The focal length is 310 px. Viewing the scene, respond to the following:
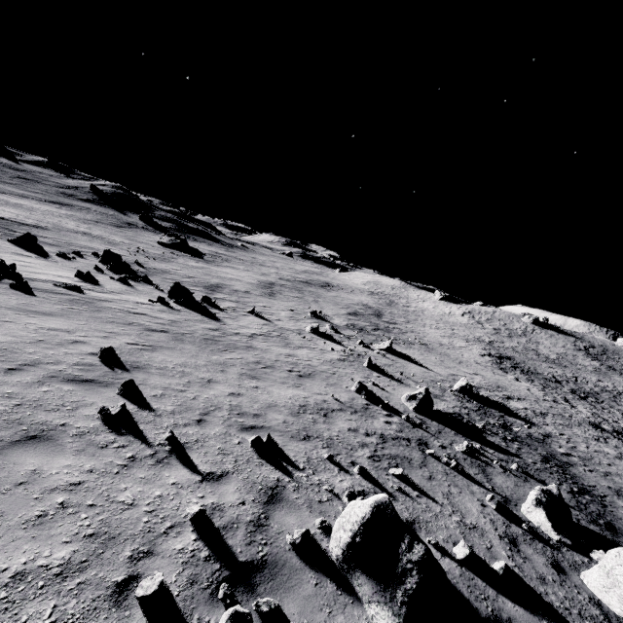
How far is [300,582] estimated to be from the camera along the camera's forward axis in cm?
434

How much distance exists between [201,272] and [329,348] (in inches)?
984

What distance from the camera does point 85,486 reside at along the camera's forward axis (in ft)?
14.9

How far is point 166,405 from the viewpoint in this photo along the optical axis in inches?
303

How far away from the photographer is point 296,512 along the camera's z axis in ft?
18.5

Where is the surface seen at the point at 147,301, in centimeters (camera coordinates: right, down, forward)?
(-1014, -63, 1925)

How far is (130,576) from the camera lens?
357 centimetres

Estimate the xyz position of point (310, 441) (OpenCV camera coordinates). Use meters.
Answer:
(-0.04, 3.61, 8.65)

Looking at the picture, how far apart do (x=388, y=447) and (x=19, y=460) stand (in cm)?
922

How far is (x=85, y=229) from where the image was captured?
148ft

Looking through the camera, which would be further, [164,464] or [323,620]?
[164,464]

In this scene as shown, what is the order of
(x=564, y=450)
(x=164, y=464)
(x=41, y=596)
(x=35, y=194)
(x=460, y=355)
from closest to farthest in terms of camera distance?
1. (x=41, y=596)
2. (x=164, y=464)
3. (x=564, y=450)
4. (x=460, y=355)
5. (x=35, y=194)

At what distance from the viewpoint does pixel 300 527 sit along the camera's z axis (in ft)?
17.5

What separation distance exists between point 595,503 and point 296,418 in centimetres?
1226

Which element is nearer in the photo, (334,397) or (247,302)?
(334,397)

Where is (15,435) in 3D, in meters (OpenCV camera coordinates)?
(-4.73, 1.98, 4.97)

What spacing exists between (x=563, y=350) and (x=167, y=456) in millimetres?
72846

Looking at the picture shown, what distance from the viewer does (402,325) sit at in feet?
152

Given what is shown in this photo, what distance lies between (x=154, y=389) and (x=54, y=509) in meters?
4.35

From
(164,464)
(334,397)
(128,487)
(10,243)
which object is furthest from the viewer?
(10,243)

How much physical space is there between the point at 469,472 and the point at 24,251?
30.4 meters

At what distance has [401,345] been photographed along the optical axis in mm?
32125

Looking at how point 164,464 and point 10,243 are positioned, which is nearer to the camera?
point 164,464
